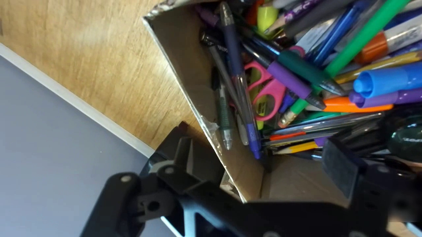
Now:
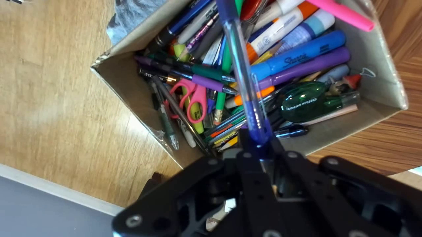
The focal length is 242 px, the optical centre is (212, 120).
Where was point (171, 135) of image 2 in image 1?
[225, 130]
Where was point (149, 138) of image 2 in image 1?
hidden
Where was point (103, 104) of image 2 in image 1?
[146, 40]
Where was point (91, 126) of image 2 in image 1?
[131, 60]
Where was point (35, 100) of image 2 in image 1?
[82, 19]
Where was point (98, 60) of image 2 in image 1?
[156, 9]
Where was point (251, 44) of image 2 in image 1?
[385, 32]
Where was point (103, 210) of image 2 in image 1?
[128, 141]
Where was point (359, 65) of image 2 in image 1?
out of view
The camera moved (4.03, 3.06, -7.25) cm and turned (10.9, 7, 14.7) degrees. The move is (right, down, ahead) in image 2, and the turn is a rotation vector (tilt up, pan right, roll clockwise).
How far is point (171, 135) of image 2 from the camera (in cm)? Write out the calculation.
Match in image 1: (225, 130)
Lens distortion: small
Corrected for the turn = (225, 130) rotated by (-10.9, -7, -14.7) degrees = (204, 177)
Shift in y = 177 - 135 = 42 px
Pixels from centre = 177 - 120 = 57 px
Depth = (focal length * move down - pixels from centre * move ahead) / shift = (242 * 3.06 - 57 * (-7.25)) / 42 = (740.52 - (-413.25)) / 42 = 1153.77 / 42 = 27.5 cm
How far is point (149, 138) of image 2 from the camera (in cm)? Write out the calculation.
Match in image 1: hidden, so can't triangulate
Depth by eye ≈ 155.2 cm
